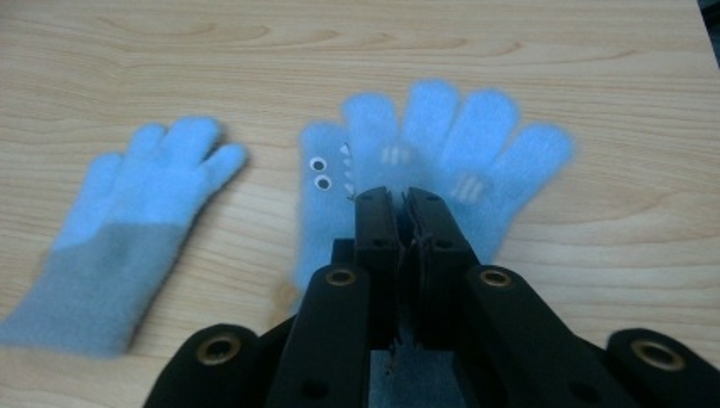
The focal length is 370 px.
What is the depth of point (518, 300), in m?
0.07
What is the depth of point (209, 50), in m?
0.25
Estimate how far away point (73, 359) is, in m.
0.16
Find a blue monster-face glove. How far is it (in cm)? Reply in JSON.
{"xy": [148, 187], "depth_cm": 18.7}
